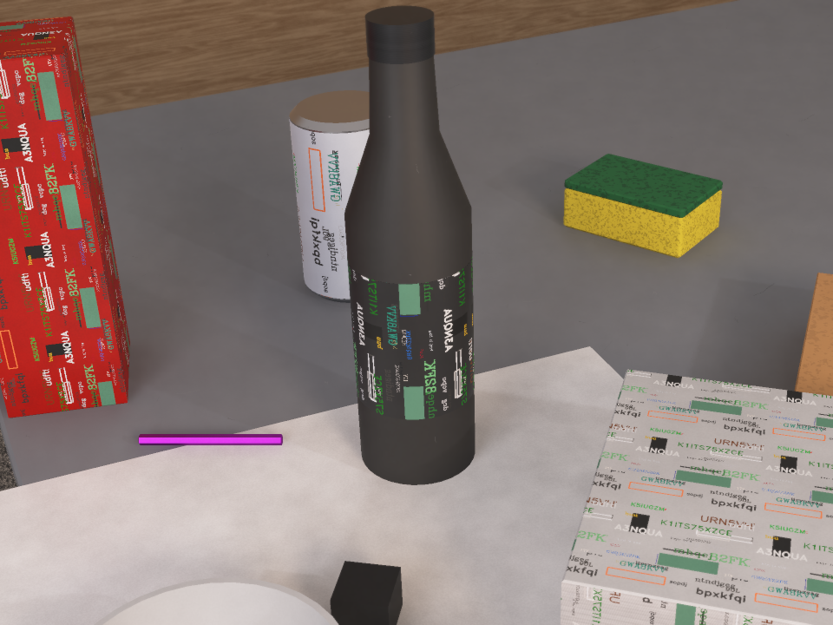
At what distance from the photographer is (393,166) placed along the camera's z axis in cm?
54.4

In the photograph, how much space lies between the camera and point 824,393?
60.8 centimetres

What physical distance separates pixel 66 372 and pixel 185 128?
442 mm

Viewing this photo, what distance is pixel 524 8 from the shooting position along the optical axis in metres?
3.429

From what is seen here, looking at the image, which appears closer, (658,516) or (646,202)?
(658,516)

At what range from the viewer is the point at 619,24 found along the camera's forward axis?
4.247ft

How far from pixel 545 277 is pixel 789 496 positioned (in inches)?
12.85

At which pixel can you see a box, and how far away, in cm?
[54,233], 63.6 cm

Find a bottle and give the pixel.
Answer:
[409, 266]

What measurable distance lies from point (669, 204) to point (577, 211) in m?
0.071

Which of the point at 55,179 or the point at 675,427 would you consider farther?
the point at 55,179

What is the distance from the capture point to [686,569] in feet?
1.534

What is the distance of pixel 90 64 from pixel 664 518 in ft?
8.912

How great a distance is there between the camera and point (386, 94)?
0.533 meters

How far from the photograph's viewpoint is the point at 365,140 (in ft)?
2.396

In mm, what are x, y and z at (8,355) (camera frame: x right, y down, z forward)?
(-222, 23, 664)

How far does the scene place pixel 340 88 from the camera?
1150 mm

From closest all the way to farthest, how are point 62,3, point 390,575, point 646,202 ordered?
point 390,575 < point 646,202 < point 62,3

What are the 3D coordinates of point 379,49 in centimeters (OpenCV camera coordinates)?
(-1.6, -11.3, 52.5)
